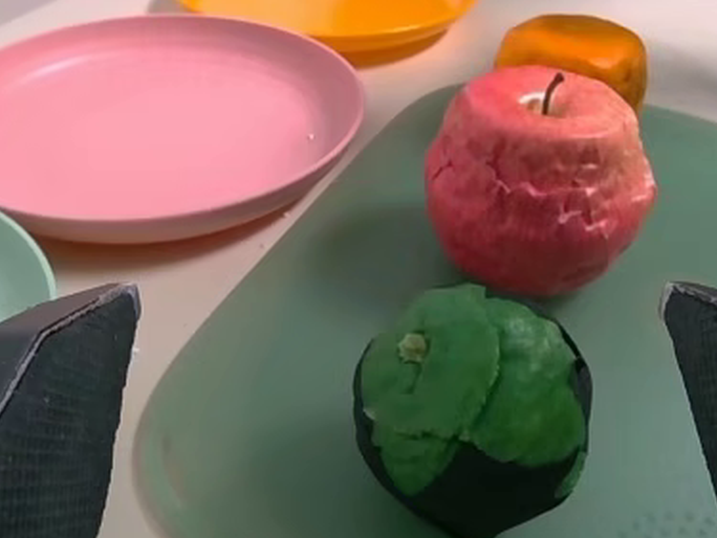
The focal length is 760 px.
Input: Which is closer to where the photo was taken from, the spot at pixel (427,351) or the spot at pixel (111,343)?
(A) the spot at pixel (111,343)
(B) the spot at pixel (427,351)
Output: A
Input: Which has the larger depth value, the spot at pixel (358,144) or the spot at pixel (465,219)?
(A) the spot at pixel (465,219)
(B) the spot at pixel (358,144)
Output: B
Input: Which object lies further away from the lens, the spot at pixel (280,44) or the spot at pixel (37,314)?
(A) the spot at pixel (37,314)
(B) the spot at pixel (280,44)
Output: B
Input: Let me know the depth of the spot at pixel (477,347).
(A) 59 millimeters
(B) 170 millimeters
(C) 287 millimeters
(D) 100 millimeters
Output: B
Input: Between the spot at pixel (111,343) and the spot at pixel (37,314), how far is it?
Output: 13 millimeters
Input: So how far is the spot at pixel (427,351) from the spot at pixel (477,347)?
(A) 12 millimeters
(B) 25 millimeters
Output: A
